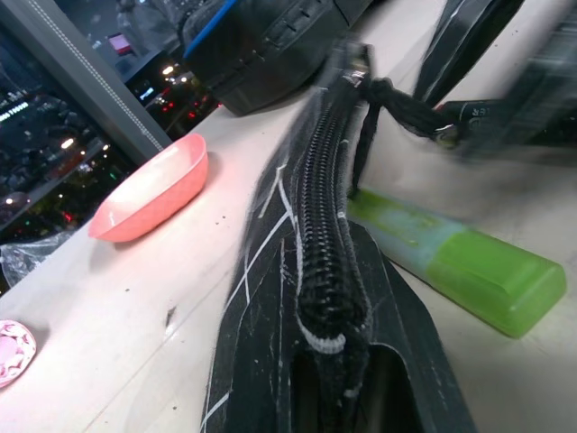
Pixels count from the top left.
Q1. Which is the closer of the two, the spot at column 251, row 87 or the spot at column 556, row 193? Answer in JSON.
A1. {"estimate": "spot at column 556, row 193"}

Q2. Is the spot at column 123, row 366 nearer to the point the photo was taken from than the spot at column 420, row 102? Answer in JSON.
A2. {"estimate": false}

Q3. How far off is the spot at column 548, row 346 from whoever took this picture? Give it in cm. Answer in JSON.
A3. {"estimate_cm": 9.3}

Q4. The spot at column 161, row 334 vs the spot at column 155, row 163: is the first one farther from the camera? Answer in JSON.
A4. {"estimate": false}

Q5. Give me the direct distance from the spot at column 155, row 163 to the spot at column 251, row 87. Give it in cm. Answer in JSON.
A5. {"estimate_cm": 14.4}

